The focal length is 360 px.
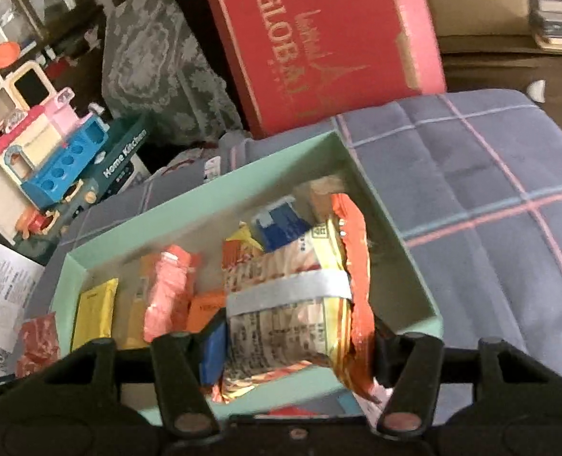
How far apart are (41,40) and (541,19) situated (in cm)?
135.5

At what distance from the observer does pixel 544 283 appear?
0.749 ft

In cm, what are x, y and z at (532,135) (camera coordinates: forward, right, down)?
(33.9, 29.9, -11.3)

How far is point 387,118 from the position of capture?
0.442 metres

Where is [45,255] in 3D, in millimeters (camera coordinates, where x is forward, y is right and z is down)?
(693, -548, 62)

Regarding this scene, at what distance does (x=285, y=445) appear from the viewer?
0.165 ft

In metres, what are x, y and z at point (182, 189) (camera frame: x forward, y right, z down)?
(0.510, -0.145, -0.057)

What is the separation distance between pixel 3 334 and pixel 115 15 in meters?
1.064

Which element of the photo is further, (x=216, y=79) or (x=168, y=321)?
(x=216, y=79)

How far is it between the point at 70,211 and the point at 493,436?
2.971 ft

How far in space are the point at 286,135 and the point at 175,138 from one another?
2.316 ft

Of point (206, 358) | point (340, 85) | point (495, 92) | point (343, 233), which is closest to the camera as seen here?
point (206, 358)

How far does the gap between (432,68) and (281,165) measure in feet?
1.011

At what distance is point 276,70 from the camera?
0.541m

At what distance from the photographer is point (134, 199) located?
0.550 meters

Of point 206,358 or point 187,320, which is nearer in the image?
point 206,358

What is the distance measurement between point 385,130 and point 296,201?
0.517ft

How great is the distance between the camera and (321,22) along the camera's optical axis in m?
0.480

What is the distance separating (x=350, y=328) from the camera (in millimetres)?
106

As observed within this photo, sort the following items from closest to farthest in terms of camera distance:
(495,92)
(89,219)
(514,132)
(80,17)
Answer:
(514,132)
(495,92)
(89,219)
(80,17)

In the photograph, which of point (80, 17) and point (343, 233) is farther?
point (80, 17)

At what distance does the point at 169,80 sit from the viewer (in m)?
0.902

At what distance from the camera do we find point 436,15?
497 mm
